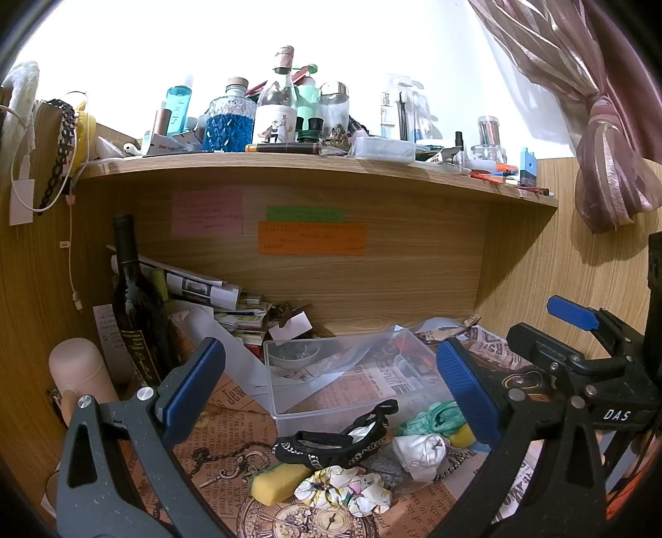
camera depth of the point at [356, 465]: 7.5 inches
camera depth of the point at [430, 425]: 8.8 inches
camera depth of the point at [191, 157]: 8.4 inches
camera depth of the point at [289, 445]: 7.6 inches
